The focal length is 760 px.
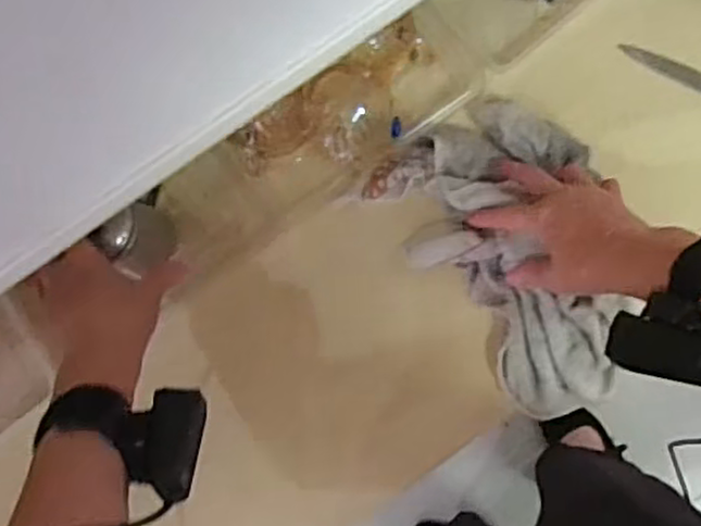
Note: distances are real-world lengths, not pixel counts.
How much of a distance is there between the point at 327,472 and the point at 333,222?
0.219 metres

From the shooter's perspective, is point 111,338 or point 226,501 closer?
point 111,338

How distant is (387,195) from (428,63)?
0.124 metres

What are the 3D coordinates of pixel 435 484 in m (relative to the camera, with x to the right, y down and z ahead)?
(0.150, 0.391, 1.334)

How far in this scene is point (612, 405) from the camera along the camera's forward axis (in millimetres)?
1314

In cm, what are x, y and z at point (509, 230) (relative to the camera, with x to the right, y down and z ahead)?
(12.7, -2.6, 60.2)

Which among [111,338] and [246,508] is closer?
[111,338]

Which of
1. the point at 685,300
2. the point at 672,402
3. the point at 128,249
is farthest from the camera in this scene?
the point at 672,402

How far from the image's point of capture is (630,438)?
4.267 ft

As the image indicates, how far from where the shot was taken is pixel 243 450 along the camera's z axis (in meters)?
0.651

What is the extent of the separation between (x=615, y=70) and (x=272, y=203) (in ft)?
1.094

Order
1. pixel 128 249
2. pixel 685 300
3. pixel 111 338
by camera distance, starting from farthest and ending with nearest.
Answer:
pixel 128 249 > pixel 111 338 > pixel 685 300

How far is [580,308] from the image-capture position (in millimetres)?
607

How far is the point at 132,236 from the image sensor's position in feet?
2.116

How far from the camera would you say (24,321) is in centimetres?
72.1

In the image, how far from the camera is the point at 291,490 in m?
0.640

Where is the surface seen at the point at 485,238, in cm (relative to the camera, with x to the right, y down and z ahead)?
(11.2, -2.0, 62.6)

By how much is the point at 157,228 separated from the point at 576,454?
0.899m

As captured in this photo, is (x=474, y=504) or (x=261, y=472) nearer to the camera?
(x=261, y=472)

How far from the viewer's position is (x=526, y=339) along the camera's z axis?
2.048ft

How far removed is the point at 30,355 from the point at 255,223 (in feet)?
0.819

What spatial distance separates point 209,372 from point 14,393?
0.213 metres

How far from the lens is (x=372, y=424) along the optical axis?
655mm
